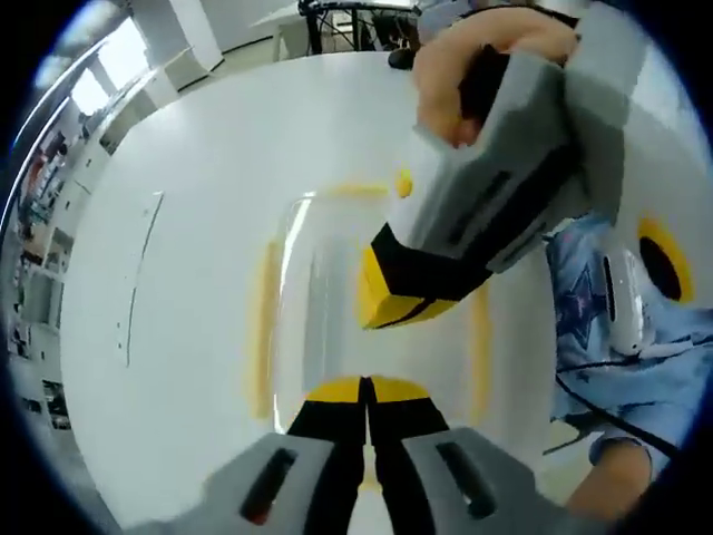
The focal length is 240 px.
### Could you work out the distance between the white table at (189, 279) and pixel (382, 370), in centimetres?
24 centimetres.

### Camera distance of pixel (247, 88), in centimetres?
37 centimetres.

### is pixel (393, 258) further away than 3 centimetres from cam
Reply YES or NO.
YES.

### Report the depth value at the white table at (189, 279). Answer in centimetres.
23 centimetres.

### quick q: pixel (339, 125) under 50 centimetres from the cam? Reply YES or NO.
YES.

### When you look at this photo, can you tell me which of the two, pixel (264, 287) or pixel (382, 370), is positioned farther away from the camera that took it?
Pixel (264, 287).

### How far into the scene is pixel (242, 292), counting from the camera, in centimetres?
22 centimetres.

### In this photo, does pixel (379, 192) lie less than 11 centimetres from the point the shot was taken from? Reply YES or NO.
NO.

